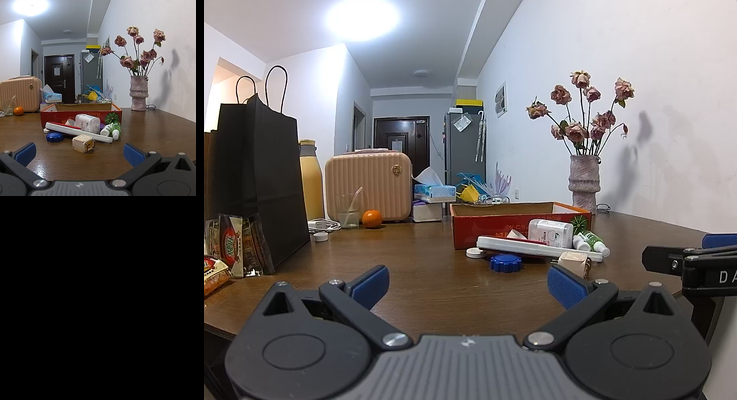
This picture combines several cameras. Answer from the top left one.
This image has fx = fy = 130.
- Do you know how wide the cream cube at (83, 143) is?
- It's about 0.060 meters across.
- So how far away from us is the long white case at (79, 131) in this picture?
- About 0.410 meters from the camera.
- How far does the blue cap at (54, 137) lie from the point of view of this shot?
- Roughly 0.400 meters.
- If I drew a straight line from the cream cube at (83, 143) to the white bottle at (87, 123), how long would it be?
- Straight line: 0.115 meters.
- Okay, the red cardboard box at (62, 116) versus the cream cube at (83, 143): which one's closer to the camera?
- That would be the cream cube.
